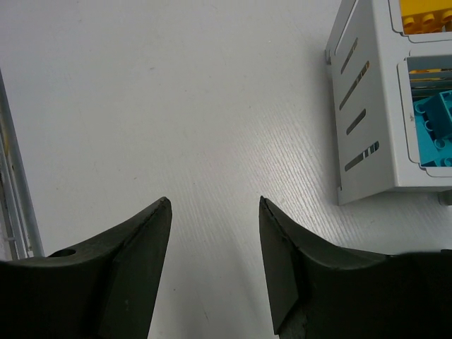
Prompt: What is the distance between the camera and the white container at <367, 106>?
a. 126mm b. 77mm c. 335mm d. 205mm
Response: d.

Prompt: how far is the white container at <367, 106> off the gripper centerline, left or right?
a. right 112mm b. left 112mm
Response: a.

